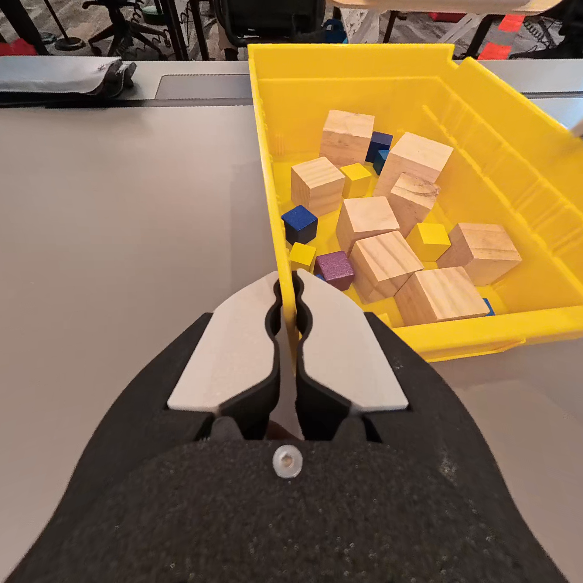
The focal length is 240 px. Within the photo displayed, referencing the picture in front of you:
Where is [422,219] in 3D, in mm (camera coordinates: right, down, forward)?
(119, -66, 223)

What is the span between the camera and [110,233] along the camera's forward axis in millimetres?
240

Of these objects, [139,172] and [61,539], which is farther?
[139,172]

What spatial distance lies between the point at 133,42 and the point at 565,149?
330.4 centimetres

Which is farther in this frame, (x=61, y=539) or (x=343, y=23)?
(x=343, y=23)

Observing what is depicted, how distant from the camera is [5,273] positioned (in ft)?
0.70

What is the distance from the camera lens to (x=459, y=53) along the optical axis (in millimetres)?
2458

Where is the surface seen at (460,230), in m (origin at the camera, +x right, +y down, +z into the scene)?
(0.139, -0.050, 0.201)

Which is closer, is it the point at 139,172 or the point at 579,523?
the point at 579,523

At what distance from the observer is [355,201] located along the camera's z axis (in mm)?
212

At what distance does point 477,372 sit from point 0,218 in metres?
0.46

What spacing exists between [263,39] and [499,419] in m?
1.82

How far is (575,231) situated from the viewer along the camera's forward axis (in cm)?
16.4

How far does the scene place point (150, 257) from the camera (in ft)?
0.75

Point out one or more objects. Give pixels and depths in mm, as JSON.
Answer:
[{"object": "grey counter", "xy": [126, 220], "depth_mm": 250}, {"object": "folded grey cloth", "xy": [59, 75], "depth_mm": 342}, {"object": "yellow box", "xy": [347, 72], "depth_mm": 255}]

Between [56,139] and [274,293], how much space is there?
415mm

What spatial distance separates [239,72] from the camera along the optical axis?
17.62 inches

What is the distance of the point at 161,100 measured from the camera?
0.38 metres
